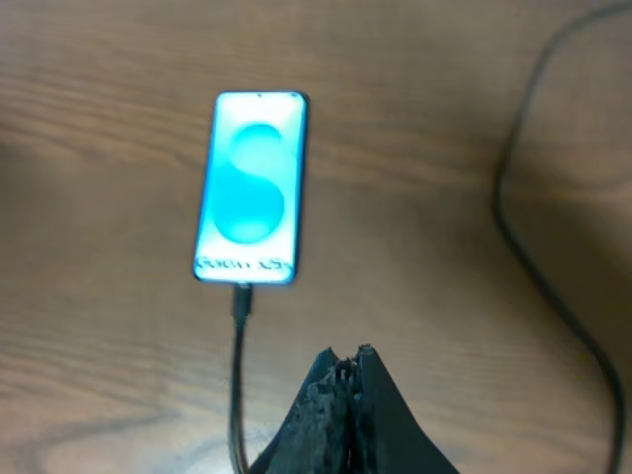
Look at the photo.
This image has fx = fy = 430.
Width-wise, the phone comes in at 7 cm.
